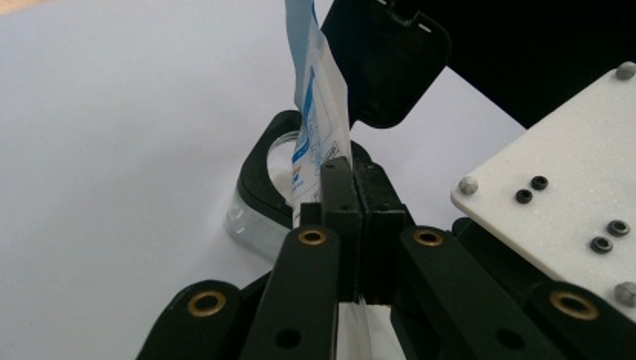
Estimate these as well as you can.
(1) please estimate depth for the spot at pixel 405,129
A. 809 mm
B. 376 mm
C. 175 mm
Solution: B
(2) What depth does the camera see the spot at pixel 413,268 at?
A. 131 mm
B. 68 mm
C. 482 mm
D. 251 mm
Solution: B
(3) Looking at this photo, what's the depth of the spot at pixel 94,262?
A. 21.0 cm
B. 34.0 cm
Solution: A
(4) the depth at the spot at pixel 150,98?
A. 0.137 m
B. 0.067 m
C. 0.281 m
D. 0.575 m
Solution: C
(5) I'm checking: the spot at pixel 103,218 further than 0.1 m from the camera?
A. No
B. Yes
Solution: B
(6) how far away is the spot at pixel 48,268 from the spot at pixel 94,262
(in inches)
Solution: 0.9 in
